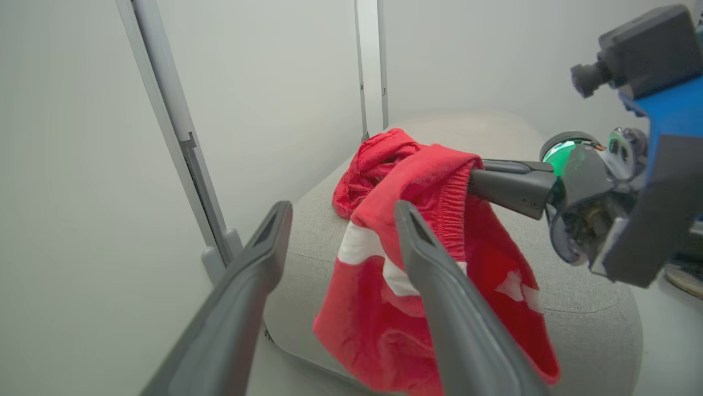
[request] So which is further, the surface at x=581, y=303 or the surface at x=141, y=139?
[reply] the surface at x=141, y=139
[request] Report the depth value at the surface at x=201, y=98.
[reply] It's 0.588m away.
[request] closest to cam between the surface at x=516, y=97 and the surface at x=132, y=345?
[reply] The surface at x=132, y=345.
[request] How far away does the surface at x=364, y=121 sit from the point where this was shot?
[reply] Looks like 1.543m.
